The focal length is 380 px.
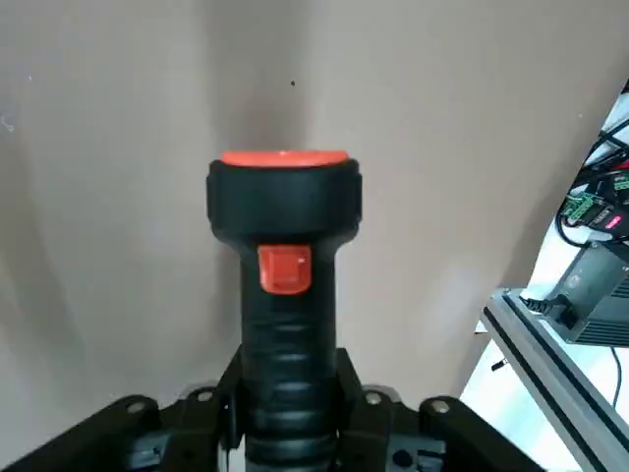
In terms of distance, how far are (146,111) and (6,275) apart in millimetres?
214

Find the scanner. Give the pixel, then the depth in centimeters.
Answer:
(284, 285), 11.1 centimeters

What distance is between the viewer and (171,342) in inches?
16.37

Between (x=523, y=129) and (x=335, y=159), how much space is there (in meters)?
0.302

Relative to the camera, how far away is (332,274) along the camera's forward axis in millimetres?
126

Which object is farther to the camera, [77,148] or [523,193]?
[523,193]

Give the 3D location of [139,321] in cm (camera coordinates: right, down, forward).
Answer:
(-18.5, 8.3, 39.6)

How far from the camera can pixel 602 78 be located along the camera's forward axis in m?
0.329

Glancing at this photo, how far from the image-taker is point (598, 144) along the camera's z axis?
367 mm

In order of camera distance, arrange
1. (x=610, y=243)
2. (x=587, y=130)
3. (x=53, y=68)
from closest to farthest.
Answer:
(x=53, y=68), (x=587, y=130), (x=610, y=243)

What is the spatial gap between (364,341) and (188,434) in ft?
1.230

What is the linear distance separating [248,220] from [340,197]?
1.09 inches

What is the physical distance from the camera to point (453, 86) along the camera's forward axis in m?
0.315

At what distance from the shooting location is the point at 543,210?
390 mm

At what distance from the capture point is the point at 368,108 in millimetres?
316

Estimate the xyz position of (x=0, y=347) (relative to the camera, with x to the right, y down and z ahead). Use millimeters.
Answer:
(-327, 110, 392)

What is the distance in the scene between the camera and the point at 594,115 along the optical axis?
345mm

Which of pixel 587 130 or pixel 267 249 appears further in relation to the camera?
pixel 587 130
